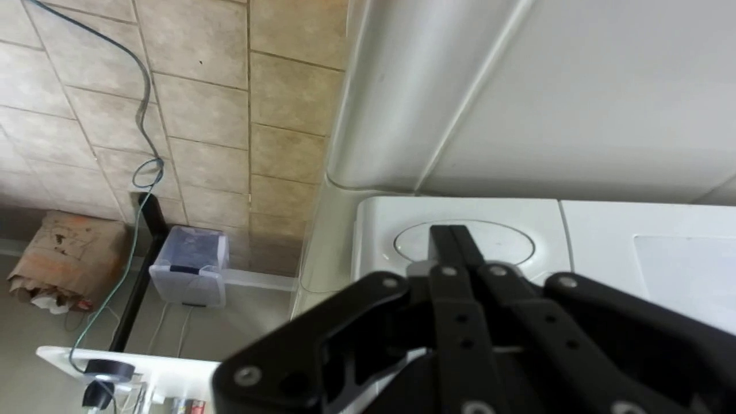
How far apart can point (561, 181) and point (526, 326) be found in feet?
0.52

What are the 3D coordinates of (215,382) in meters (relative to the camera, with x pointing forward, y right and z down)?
(0.082, -0.030, 0.034)

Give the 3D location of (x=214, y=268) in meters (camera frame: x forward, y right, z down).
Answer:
(2.111, -0.782, 0.301)

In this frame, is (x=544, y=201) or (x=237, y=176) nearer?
(x=544, y=201)

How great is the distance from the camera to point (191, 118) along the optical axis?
1521 millimetres

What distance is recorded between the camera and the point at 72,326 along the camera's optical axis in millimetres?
2228

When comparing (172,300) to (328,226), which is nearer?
(328,226)

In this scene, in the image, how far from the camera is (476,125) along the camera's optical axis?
0.632 feet

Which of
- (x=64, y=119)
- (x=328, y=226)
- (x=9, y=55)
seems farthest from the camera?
(x=64, y=119)

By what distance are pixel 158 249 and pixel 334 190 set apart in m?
2.27

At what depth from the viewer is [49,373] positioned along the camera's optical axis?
6.959 ft

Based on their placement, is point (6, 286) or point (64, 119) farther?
point (6, 286)

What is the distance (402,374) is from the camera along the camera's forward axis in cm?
8.9

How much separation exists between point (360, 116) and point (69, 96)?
1.68m

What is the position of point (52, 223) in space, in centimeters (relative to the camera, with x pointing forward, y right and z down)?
(209.3, -157.8, 7.2)

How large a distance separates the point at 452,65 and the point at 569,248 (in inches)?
4.00

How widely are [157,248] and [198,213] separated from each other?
364mm

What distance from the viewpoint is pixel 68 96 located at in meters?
1.46

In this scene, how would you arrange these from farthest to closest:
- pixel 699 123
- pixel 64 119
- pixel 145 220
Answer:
pixel 145 220 → pixel 64 119 → pixel 699 123

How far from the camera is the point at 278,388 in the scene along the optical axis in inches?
3.31

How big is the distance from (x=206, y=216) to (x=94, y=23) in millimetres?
1044

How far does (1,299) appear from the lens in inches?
88.14

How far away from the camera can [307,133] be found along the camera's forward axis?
1564mm
